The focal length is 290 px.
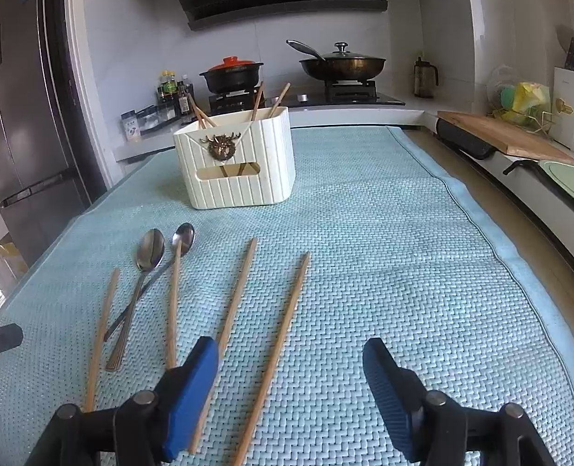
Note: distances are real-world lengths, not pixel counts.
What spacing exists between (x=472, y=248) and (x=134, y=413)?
34.2 cm

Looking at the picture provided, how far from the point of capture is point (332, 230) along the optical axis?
0.335 metres

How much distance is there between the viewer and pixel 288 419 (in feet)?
0.514

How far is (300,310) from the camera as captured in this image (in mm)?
239

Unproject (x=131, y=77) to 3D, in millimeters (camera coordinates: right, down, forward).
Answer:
(-635, -668, 927)

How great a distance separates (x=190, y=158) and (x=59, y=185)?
92.9 cm

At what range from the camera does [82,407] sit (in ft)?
0.521

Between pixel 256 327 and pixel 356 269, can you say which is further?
pixel 356 269

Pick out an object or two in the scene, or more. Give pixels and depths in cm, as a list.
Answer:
- lidded wok (342, 65): 83.4 cm
- cream utensil holder (236, 164): 38.7 cm
- red-lidded pot (230, 74): 92.7 cm
- wooden cutting board (509, 137): 41.0 cm

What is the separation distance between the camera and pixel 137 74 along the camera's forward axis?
962 mm

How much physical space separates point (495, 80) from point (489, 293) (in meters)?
0.864

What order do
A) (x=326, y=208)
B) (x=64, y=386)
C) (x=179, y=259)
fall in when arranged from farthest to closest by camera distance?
1. (x=326, y=208)
2. (x=179, y=259)
3. (x=64, y=386)

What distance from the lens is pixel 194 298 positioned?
0.845 ft

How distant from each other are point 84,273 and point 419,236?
451 millimetres

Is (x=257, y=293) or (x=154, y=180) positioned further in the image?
(x=154, y=180)

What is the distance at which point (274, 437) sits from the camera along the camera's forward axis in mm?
147

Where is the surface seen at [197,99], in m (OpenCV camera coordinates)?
(-0.445, -0.685, 1.279)

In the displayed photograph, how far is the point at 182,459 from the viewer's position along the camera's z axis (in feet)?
0.432
